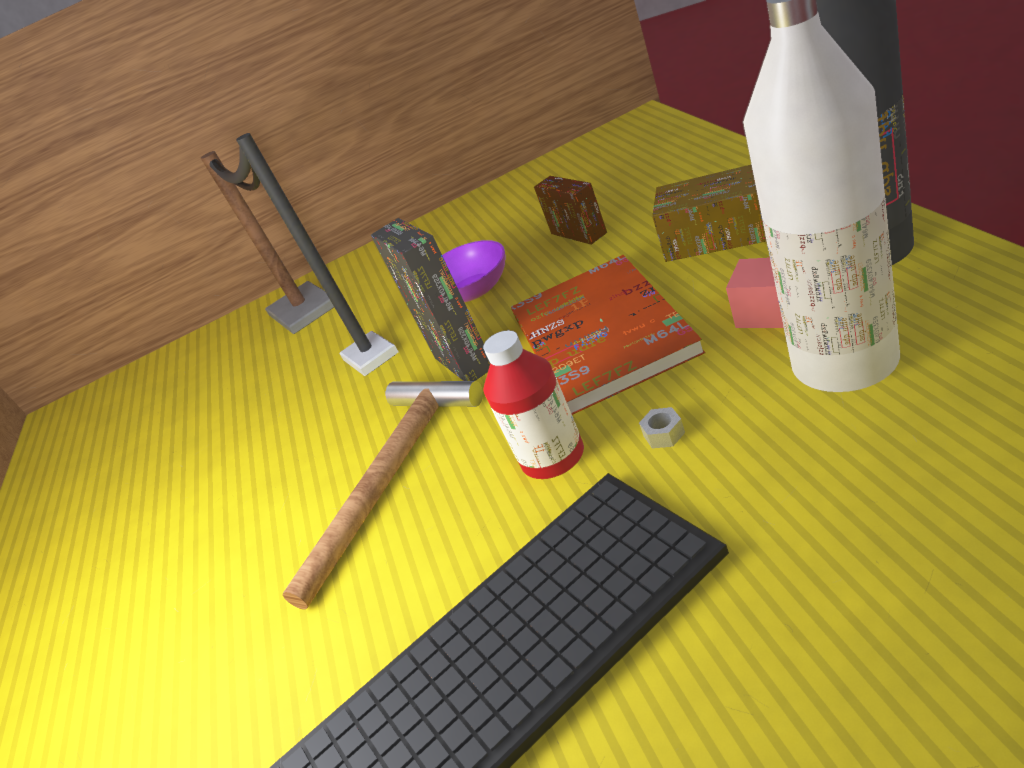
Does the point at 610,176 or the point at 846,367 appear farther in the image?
the point at 610,176

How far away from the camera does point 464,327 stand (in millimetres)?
846

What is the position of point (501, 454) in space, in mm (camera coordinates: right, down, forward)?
(-10, 67, 767)

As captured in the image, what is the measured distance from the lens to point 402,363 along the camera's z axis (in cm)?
96.3

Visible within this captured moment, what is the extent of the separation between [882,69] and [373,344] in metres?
0.616

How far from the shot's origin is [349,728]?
1.871 ft

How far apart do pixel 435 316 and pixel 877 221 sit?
421 mm

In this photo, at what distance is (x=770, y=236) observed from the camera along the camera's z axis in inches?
24.38

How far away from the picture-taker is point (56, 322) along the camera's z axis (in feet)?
3.927

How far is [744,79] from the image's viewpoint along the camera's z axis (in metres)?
2.976

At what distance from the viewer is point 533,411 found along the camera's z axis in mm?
672

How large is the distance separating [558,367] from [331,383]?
0.320m

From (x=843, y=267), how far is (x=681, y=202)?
1.052ft

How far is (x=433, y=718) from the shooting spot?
55.0cm

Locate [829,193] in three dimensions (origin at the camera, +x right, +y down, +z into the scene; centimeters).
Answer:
(22.2, -13.3, 56.3)

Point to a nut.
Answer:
[665, 433]

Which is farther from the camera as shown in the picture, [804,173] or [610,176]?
[610,176]

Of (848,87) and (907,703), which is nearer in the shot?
(907,703)
